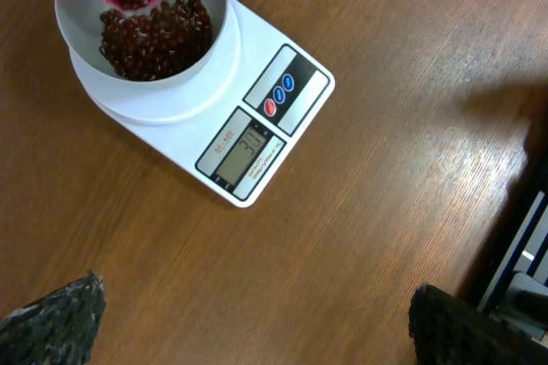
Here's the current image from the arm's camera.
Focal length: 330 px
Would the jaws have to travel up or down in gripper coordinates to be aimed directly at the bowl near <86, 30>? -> Up
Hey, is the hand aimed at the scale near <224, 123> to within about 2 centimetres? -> No
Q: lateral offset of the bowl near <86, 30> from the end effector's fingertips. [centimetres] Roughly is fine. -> 14 centimetres to the left
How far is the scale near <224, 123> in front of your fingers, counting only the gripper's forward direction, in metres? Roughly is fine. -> 0.22 metres
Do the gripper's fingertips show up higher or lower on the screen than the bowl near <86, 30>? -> Lower
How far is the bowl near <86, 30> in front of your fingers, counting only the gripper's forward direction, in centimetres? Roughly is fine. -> 21 centimetres
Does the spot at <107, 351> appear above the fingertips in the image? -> No
